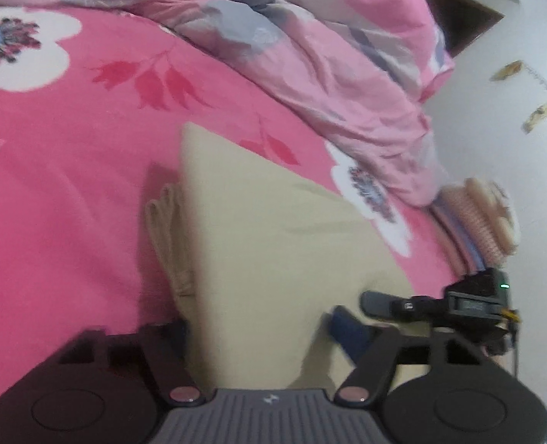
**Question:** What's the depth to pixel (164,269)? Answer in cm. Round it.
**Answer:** Somewhere near 14 centimeters.

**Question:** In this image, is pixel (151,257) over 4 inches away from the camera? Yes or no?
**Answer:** Yes.

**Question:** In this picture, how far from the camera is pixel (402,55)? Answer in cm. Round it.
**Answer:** It's roughly 56 centimeters from the lens.

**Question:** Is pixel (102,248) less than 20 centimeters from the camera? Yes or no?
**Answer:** Yes.

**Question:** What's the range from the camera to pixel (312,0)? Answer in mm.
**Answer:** The depth is 470 millimeters.

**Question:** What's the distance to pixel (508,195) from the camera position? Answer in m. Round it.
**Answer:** Its depth is about 0.60 meters.

